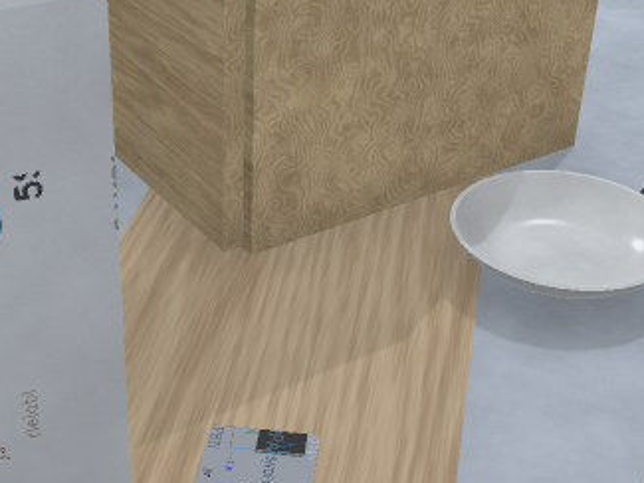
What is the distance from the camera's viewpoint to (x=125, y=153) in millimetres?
840

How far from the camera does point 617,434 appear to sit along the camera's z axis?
64.7 centimetres

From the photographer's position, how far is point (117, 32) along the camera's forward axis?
0.80m

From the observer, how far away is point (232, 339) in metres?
0.70

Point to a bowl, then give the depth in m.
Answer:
(565, 232), 0.796 m

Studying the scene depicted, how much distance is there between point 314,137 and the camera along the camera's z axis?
75.1 centimetres

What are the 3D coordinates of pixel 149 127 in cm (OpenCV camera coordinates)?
(-10.7, -7.1, 79.9)

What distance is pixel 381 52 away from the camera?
0.75 metres

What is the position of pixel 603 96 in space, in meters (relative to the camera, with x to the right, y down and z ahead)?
(0.209, -0.108, 0.971)

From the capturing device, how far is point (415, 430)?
25.21 inches

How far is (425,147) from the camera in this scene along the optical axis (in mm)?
812
